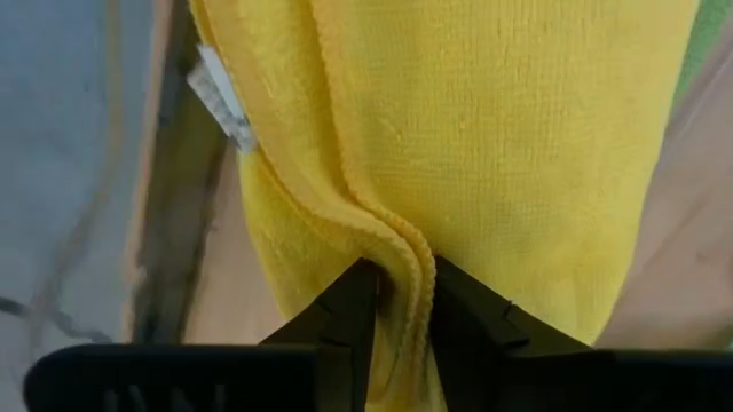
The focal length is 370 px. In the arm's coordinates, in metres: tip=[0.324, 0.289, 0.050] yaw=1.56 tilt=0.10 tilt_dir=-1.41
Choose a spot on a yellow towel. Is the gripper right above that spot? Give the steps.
Yellow towel: pixel (403, 247)
Where the gripper would land: (404, 273)
Offset right in the image ≈ 0.000 m
Offset up in the image ≈ 0.017 m
Image right, in the arm's axes = (cos(yaw), sin(yaw)) = (cos(1.56), sin(1.56)) = (0.011, 1.000)
Image up, in the arm's axes = (-sin(yaw), cos(yaw)) = (-1.000, 0.011)
Move = offset right × image right + offset up × image up = 0.000 × (0.011, 1.000) + 0.017 × (-1.000, 0.011) = (-0.017, 0.000) m
Target = tip + move = (0.324, 0.289) + (-0.017, 0.000) = (0.307, 0.289) m
Distance to move = √((-0.017)² + 0.000²) = 0.017 m
Lined up (within 0.02 m)? 0.017 < 0.02, so yes
